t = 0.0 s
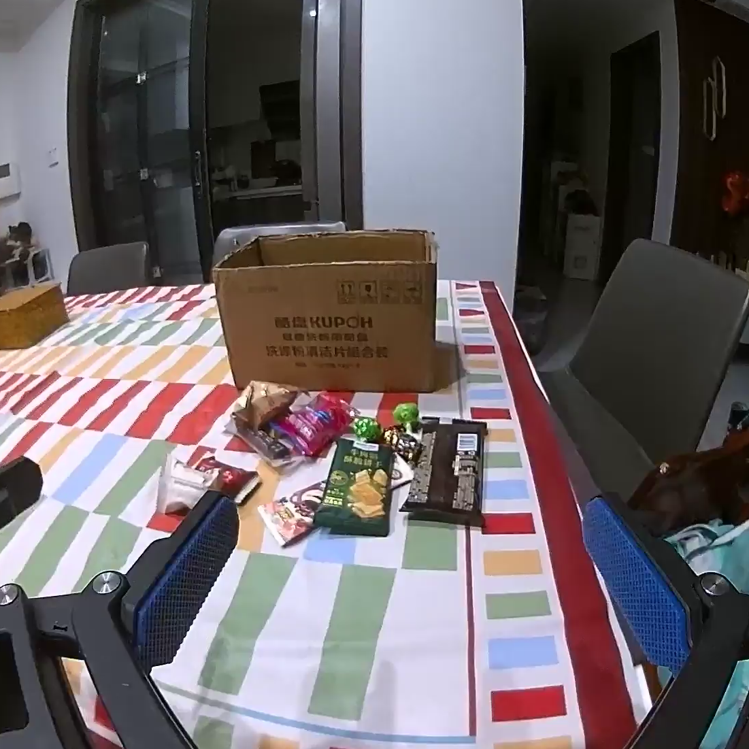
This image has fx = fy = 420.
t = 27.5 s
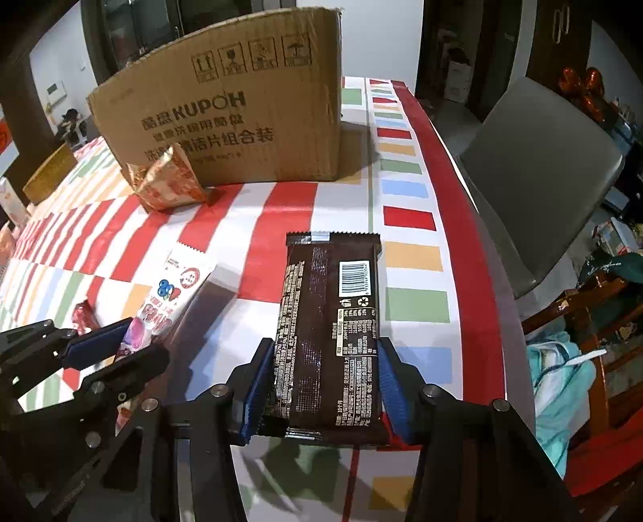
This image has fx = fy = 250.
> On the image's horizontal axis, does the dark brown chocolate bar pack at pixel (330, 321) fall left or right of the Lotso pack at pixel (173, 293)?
right
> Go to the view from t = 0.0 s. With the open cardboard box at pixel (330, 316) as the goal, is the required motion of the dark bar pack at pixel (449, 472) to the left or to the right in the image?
left
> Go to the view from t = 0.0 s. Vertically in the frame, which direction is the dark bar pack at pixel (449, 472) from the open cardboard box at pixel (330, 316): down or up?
down
